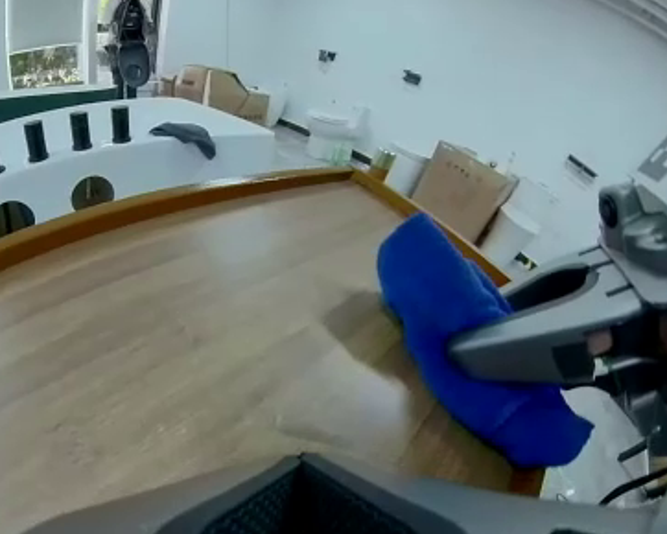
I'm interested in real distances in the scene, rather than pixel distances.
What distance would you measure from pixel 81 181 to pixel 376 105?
10.652 ft

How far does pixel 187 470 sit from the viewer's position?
7.9cm

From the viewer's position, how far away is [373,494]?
6.2 centimetres

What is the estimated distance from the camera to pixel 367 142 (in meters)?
3.281

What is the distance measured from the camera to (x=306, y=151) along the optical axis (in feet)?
9.863

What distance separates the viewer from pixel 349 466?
8.4 centimetres

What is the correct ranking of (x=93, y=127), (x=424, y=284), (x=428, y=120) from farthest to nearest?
(x=428, y=120), (x=93, y=127), (x=424, y=284)

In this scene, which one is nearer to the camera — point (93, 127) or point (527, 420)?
point (527, 420)

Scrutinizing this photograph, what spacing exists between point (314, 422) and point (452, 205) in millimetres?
2329

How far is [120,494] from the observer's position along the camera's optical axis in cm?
6.2

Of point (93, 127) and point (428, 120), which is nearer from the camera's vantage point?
point (93, 127)

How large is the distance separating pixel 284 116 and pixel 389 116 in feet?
4.980

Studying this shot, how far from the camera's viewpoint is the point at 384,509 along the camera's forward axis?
5.4 centimetres

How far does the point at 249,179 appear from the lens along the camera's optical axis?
0.774 ft

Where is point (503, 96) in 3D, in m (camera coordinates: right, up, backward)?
(1.635, 1.672, -2.387)

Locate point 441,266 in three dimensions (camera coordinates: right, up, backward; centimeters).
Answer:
(5.9, 0.2, -15.2)

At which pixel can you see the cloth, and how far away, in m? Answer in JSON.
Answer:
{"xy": [463, 321], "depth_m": 0.146}

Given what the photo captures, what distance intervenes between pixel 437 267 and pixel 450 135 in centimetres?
318.8
